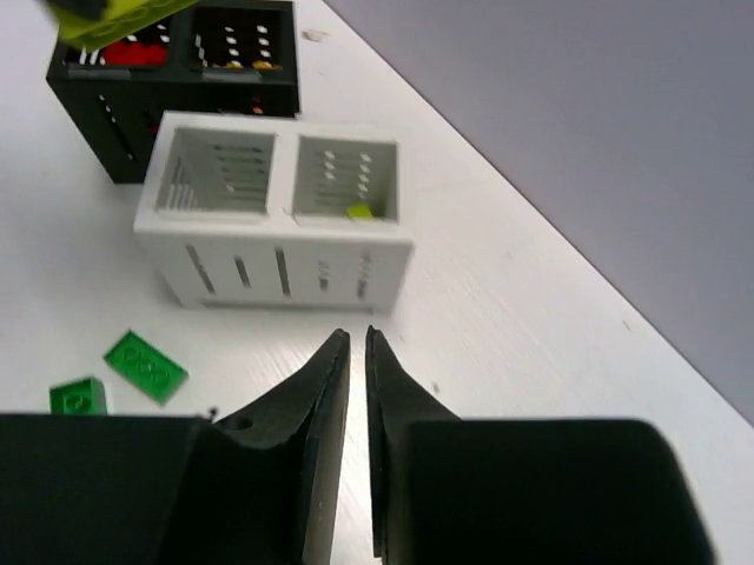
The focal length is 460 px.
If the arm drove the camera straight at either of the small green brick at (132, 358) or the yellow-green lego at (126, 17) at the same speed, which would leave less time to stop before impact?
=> The yellow-green lego.
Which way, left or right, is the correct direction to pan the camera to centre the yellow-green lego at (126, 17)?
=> Left.
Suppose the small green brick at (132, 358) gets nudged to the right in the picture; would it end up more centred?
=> Yes.
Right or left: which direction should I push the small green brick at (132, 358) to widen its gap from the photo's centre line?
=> Left.
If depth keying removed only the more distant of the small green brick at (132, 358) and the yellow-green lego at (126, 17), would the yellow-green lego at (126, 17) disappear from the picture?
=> No.
